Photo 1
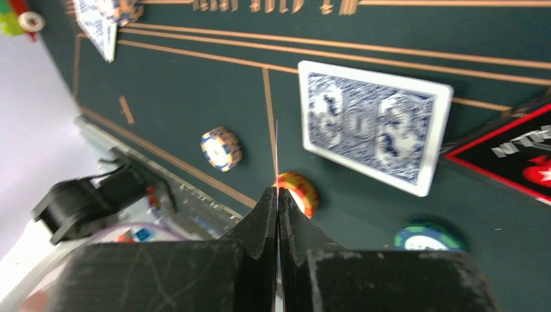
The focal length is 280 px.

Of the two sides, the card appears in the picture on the right.
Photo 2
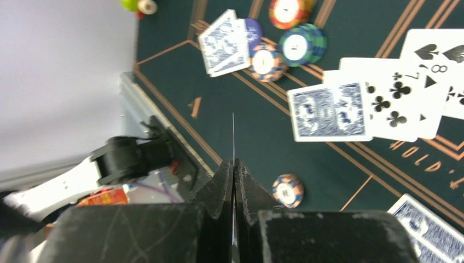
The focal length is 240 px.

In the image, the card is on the right.
